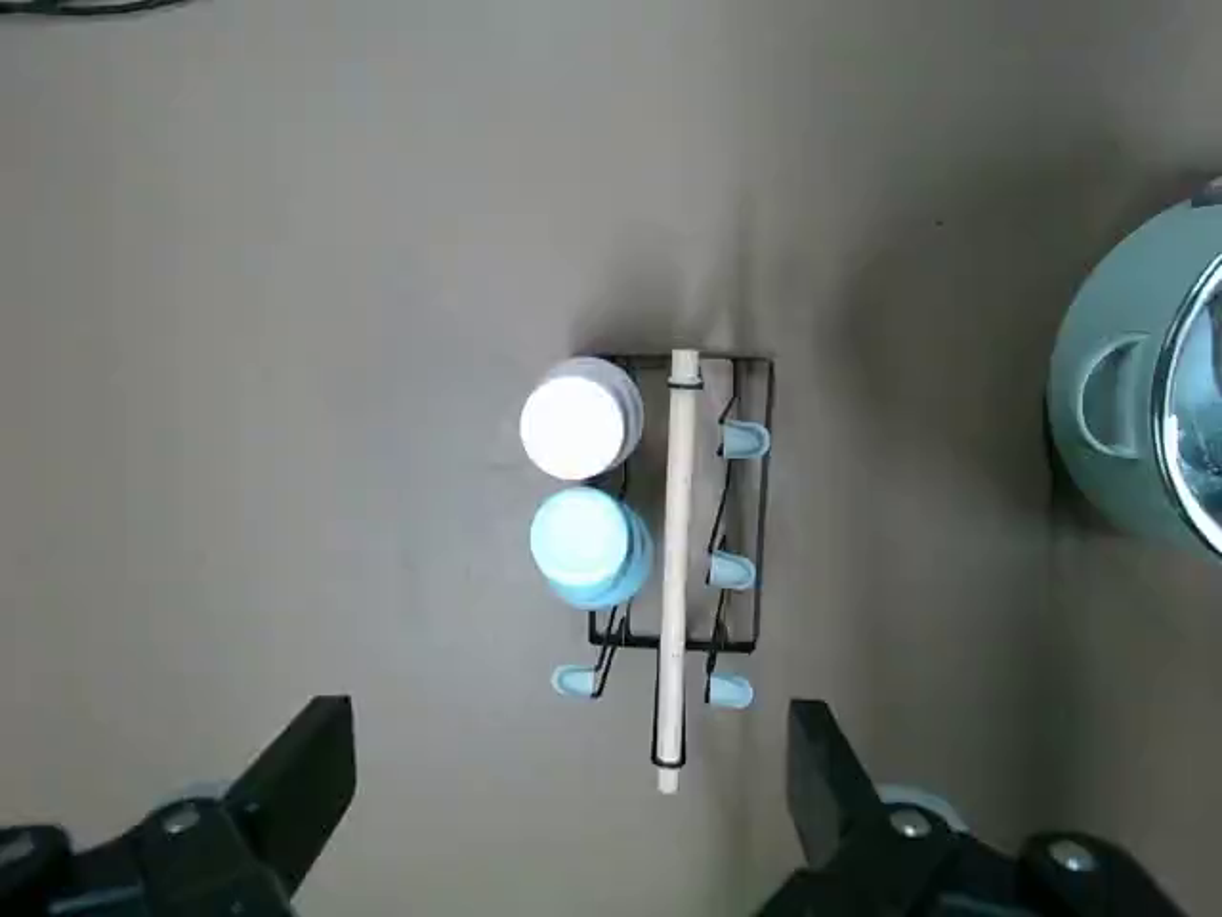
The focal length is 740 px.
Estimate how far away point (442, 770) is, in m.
0.630
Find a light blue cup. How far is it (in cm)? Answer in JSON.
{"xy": [592, 545], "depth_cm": 41.9}
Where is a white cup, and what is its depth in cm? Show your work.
Pixel: (583, 415)
Opposite edges: (542, 380), (621, 459)
Size in the image = sqrt((621 - 542)**2 + (459 - 380)**2) = 112 px
True size ~ 6.2 cm
Depth = focal length * true size / size in the image = 740 * 6.2 / 112 = 41.0 cm
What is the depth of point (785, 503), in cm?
56.7
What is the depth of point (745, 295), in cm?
54.2
